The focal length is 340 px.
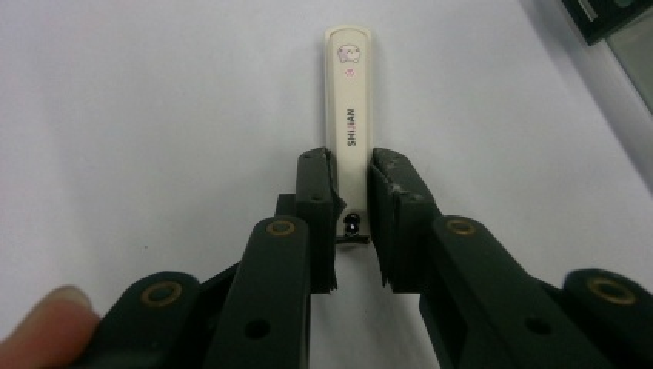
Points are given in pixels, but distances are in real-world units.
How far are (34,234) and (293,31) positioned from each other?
111mm

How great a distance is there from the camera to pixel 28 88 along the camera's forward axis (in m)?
0.118

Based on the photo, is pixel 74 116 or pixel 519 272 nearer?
pixel 519 272

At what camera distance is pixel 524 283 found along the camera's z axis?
0.057 metres

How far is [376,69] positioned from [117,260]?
0.352 feet

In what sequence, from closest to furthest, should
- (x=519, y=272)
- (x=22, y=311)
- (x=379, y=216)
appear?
(x=519, y=272), (x=379, y=216), (x=22, y=311)

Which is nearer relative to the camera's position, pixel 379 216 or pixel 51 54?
pixel 379 216

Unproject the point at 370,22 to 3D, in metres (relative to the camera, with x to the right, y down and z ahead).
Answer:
(0.016, -0.058, 0.119)

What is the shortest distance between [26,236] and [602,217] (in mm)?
188

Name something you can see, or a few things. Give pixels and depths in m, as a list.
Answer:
- box (616, 23): 0.101 m
- cream nail clipper (351, 93): 0.095 m

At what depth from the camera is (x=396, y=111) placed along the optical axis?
114 millimetres

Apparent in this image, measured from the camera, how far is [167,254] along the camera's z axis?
108 millimetres

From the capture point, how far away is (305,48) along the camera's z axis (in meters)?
0.118

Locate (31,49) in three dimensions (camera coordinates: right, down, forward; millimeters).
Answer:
(-106, -49, 120)

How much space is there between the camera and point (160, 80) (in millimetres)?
117

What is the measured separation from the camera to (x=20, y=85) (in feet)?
0.388

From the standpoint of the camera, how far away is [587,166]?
0.109 metres

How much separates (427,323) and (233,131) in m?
0.083
